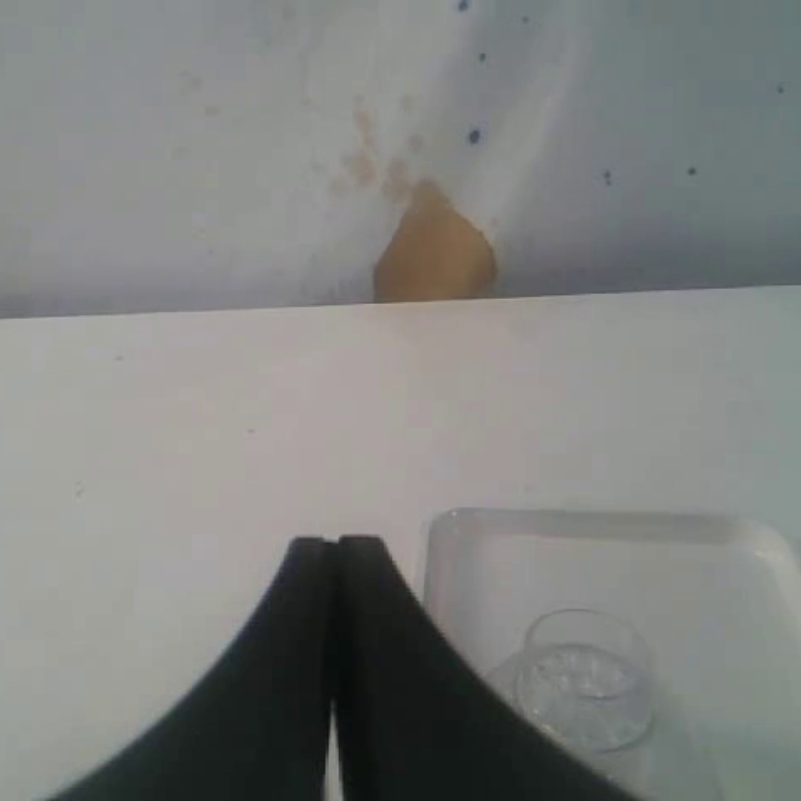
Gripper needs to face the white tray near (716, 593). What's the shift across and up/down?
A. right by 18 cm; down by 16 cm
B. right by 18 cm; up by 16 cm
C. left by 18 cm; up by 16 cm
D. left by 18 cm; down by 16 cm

A

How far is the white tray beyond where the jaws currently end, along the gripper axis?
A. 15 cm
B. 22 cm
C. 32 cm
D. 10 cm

B

